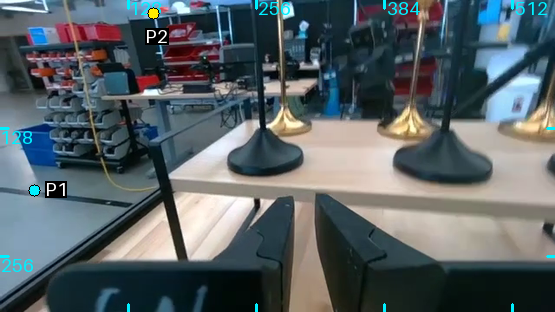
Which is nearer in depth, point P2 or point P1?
point P1
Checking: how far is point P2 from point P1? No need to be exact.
3.3 meters
